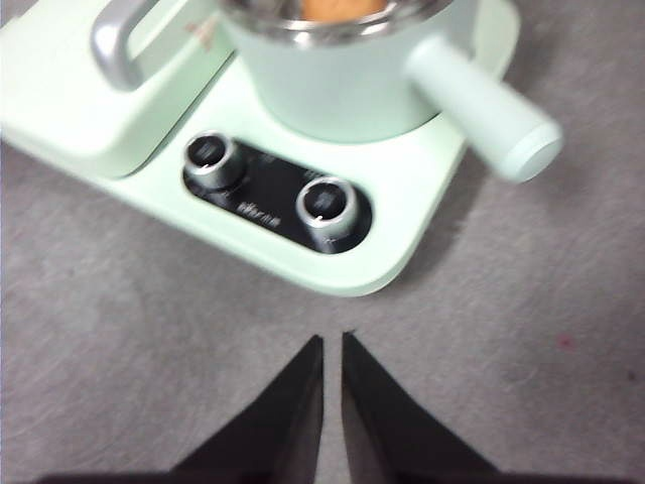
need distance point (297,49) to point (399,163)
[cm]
The distance from point (297,49) to point (399,163) is 9.4 cm.
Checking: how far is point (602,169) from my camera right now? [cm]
The camera sees point (602,169) at a depth of 32.3 cm.
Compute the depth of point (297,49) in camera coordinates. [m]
The z-distance from the camera to point (297,49) is 0.231 m.
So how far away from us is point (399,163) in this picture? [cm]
From the lens, point (399,163) is about 28.5 cm away.
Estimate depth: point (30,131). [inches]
The distance from the camera to point (30,131) is 12.1 in.
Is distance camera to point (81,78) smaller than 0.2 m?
No
